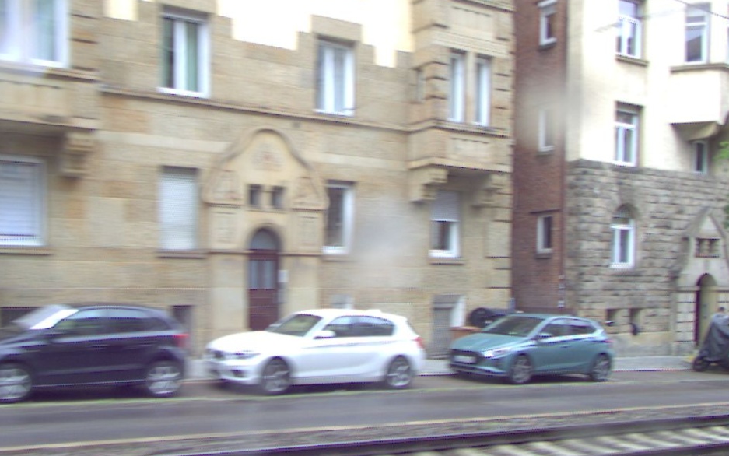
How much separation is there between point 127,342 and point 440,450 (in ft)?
18.1

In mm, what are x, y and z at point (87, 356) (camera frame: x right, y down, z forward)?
(-4181, 1841, 11012)

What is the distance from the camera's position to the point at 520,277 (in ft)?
89.2

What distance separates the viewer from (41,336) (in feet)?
34.7

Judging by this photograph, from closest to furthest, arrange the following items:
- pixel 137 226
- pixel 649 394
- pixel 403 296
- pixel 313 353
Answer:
1. pixel 313 353
2. pixel 649 394
3. pixel 137 226
4. pixel 403 296

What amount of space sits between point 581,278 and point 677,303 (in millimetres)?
4938

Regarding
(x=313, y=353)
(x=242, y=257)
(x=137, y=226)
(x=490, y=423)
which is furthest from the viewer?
(x=242, y=257)

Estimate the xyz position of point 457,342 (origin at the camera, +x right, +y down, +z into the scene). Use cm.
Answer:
(199, 241, 1720)

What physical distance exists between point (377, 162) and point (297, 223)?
3027mm

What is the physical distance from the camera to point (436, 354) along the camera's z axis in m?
20.9

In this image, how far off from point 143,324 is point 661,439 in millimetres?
7329

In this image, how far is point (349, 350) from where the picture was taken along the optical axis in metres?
14.0

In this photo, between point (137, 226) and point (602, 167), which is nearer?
point (137, 226)

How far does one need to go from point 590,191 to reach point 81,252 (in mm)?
16809

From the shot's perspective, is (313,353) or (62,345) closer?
(62,345)

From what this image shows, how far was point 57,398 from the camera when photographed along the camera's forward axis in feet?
31.2

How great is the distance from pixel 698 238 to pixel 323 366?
20.2m

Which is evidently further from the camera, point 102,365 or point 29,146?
point 29,146

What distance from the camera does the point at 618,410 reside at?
11939 mm

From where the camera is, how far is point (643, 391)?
1508cm

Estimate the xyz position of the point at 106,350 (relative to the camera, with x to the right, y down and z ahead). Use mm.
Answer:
(-3935, 1768, 11208)

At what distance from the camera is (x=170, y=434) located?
7.30 meters

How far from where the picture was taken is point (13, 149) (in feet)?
50.2
